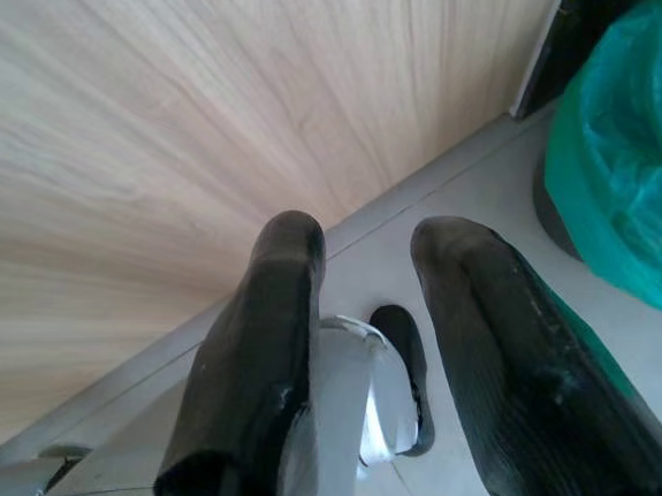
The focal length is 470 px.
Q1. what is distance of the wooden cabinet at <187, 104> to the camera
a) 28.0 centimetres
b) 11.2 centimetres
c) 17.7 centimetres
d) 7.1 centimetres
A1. a)

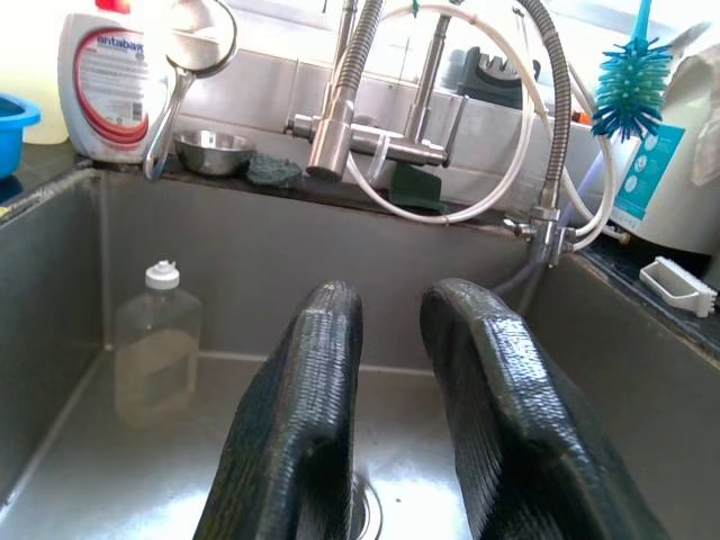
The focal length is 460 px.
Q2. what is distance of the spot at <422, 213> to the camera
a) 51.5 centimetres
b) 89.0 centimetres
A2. a)

